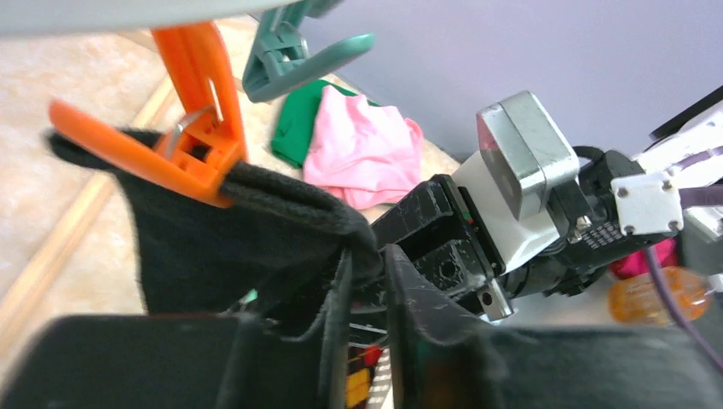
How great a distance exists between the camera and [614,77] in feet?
2.095

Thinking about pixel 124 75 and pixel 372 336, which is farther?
pixel 124 75

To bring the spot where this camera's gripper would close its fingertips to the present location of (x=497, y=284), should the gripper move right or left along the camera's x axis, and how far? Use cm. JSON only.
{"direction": "right", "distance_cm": 6.2}

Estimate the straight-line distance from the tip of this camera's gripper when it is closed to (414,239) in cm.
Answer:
4.3

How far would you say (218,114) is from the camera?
0.114 m

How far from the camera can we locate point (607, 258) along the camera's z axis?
209 millimetres

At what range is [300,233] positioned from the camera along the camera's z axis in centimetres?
13.2

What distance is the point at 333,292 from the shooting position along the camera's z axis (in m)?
0.092

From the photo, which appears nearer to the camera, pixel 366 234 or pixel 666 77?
pixel 366 234

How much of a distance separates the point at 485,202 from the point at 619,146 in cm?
70.6

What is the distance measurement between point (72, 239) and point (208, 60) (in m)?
0.396

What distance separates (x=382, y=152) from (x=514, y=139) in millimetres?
500

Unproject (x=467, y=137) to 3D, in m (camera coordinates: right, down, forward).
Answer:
(0.225, -0.151, 0.828)

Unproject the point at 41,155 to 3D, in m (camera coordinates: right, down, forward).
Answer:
(-0.388, -0.058, 0.433)

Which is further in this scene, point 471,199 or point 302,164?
point 302,164

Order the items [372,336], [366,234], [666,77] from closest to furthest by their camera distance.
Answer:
[366,234] → [372,336] → [666,77]

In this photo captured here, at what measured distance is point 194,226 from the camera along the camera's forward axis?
0.139 metres

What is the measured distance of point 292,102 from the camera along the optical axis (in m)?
0.633

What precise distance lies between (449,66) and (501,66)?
9.8 cm

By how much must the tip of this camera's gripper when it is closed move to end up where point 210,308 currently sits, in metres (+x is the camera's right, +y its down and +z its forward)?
(-0.073, 0.029, 0.021)

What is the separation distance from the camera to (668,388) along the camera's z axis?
0.029m

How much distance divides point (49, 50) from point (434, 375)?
671 millimetres

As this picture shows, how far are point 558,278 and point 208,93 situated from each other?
0.246 meters

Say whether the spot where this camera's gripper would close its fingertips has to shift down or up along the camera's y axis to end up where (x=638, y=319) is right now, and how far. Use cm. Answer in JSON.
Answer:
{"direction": "down", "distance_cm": 21.5}

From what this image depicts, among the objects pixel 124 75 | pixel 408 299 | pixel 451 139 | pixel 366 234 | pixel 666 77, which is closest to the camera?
pixel 408 299

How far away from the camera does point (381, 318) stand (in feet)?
0.665

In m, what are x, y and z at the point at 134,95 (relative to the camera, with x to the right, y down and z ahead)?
(-0.335, -0.158, 0.525)
